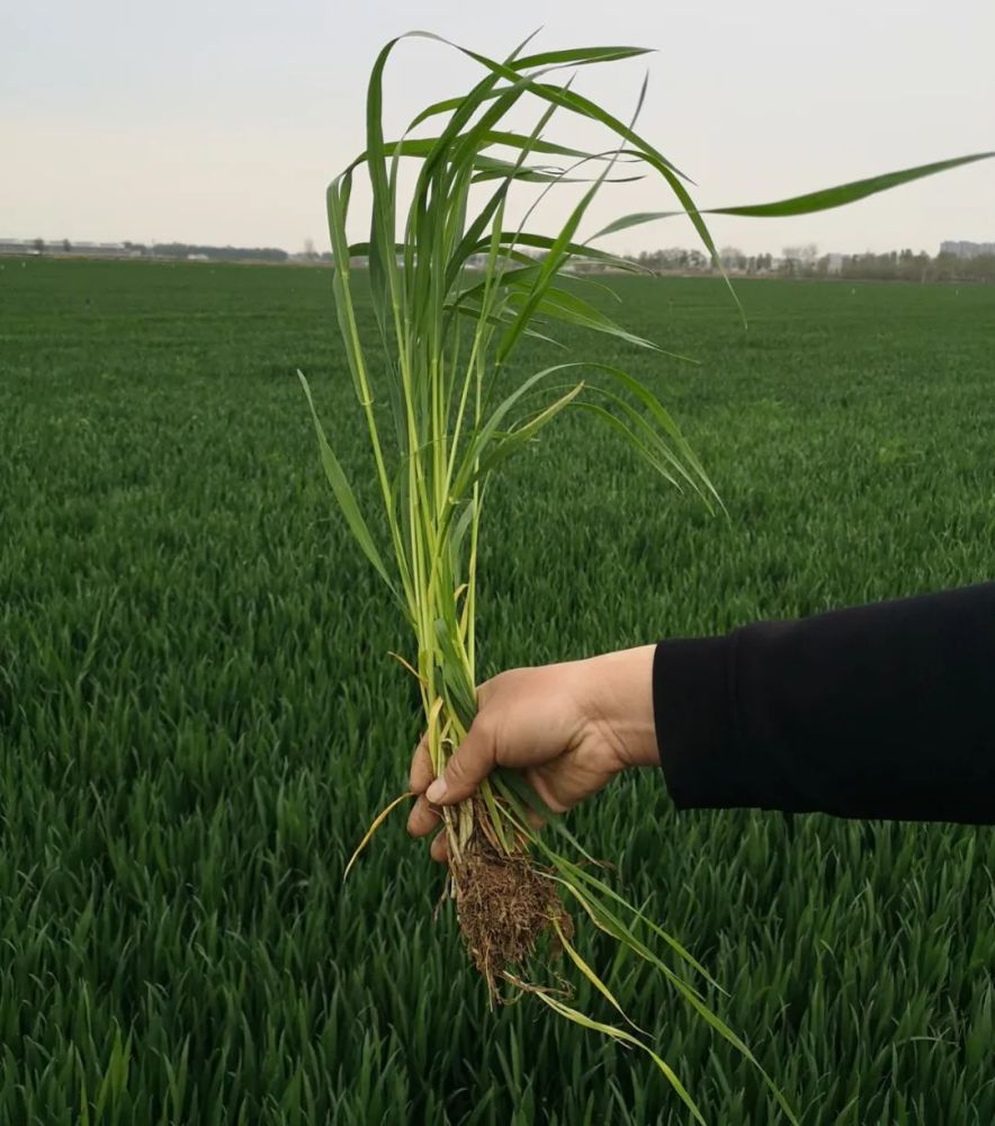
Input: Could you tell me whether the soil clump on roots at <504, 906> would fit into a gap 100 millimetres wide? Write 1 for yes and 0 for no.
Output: 1
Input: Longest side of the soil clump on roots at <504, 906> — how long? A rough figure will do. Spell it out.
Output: Ninety millimetres
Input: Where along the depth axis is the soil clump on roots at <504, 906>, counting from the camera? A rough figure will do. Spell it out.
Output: Seven hundred eighty-nine millimetres
